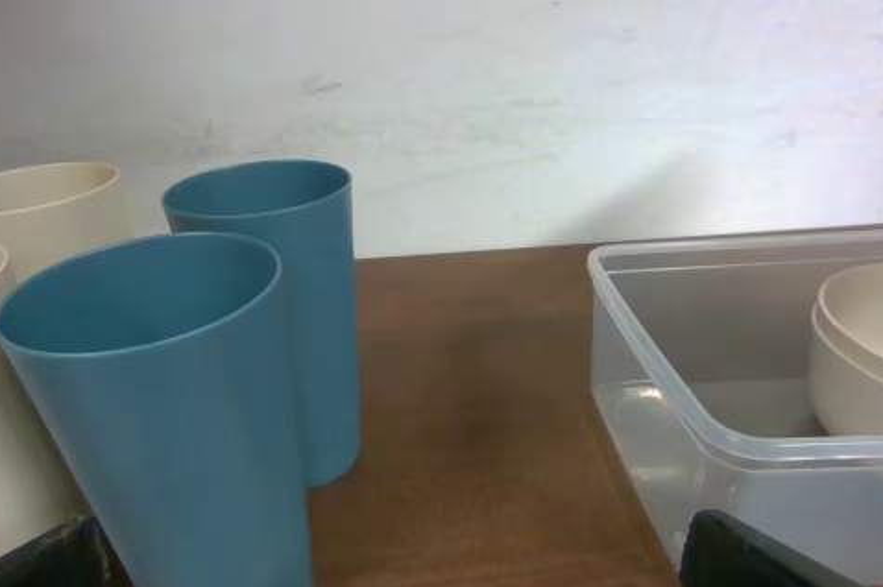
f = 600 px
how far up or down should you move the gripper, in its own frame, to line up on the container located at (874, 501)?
8.8 cm down
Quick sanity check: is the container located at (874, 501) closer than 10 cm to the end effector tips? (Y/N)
N
